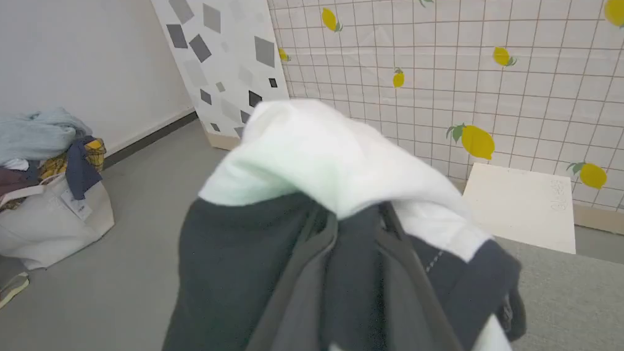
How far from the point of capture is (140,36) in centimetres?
148.4

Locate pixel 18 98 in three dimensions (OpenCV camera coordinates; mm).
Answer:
(-1102, -290, 1193)

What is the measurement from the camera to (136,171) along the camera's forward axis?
1449mm

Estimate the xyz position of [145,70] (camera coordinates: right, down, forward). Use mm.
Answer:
(-810, -515, 1547)

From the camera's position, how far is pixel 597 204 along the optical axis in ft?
2.173

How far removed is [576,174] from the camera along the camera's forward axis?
65.3 cm

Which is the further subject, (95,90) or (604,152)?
(95,90)

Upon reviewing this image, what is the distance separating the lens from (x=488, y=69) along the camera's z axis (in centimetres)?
64.5

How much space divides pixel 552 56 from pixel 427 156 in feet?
1.222

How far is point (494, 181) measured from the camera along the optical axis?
2.351ft

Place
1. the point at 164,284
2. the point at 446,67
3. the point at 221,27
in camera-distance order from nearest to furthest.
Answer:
the point at 446,67 → the point at 164,284 → the point at 221,27

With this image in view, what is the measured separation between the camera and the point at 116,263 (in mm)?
976

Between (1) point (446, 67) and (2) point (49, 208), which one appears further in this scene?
(2) point (49, 208)

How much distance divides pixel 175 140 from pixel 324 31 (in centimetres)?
114.1

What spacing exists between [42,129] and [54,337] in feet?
1.876

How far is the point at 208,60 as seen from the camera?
43.99 inches

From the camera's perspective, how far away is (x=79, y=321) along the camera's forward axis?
824 millimetres

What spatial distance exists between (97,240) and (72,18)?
89.7 centimetres

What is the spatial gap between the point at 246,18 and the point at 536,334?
999 mm

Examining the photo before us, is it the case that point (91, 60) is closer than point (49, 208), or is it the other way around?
point (49, 208)

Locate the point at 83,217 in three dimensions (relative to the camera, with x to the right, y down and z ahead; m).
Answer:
(-0.733, 0.135, 1.025)

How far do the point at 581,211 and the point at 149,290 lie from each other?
3.792 feet

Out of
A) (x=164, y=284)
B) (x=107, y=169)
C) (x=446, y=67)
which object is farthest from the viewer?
(x=107, y=169)
